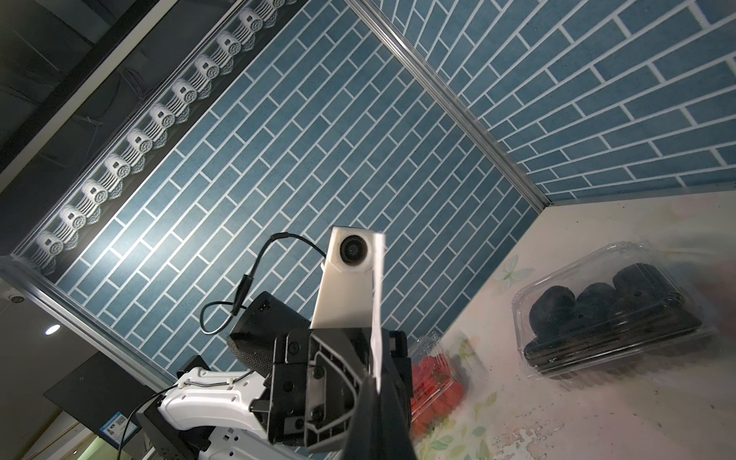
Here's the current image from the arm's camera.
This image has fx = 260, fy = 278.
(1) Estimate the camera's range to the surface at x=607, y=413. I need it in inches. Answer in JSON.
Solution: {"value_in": 12.9}
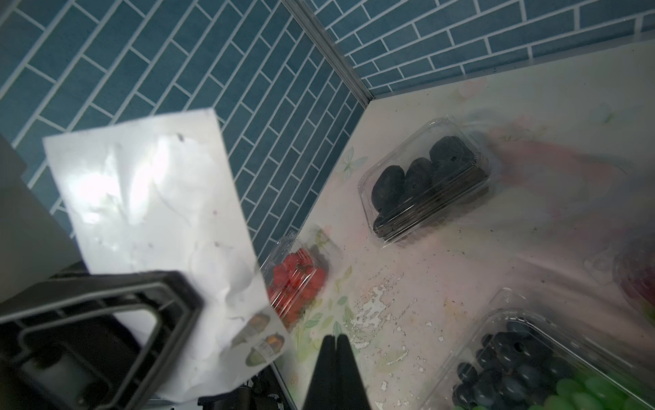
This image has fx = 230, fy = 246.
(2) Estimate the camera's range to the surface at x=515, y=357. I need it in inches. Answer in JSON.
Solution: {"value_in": 8.5}
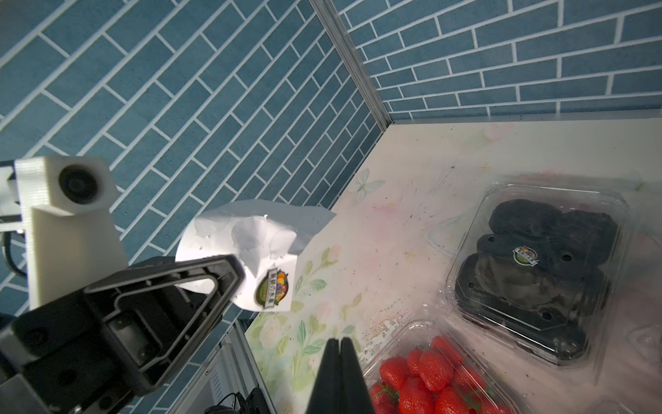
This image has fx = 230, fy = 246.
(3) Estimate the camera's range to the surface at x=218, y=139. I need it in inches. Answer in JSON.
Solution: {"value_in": 20.5}
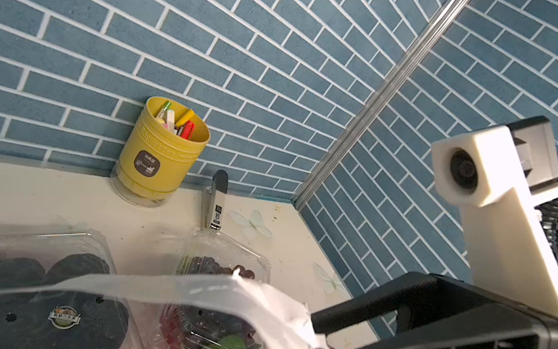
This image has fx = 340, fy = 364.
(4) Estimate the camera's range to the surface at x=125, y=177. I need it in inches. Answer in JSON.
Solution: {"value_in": 23.8}
